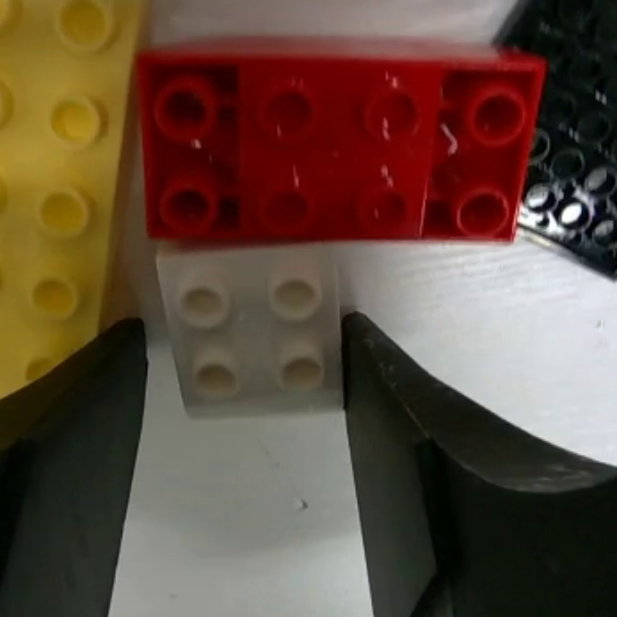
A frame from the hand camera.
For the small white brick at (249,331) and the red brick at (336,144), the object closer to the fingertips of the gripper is the small white brick.
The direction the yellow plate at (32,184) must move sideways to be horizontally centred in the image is right.
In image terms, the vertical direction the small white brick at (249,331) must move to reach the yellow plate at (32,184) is up.
